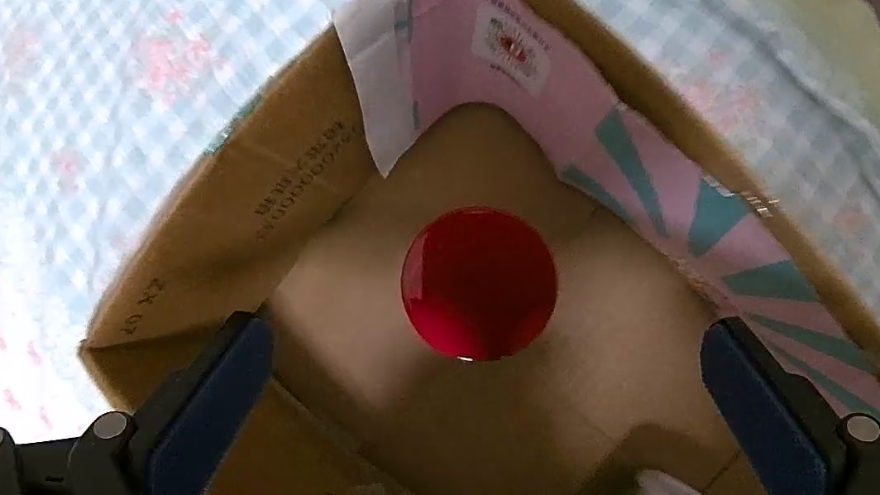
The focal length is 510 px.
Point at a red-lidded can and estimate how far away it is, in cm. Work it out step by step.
Location: (479, 281)
Opposite edges: (478, 207), (478, 361)
Span in the image = 361 - 207 = 154 px
Actual span ≈ 4.9 cm
Distance = focal length * actual span / span in the image = 510 * 4.9 / 154 = 16.2 cm
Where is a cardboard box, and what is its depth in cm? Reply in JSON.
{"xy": [217, 247], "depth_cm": 14.6}
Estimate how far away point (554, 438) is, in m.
0.205
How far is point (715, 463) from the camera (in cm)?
20.3
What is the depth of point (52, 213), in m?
0.215
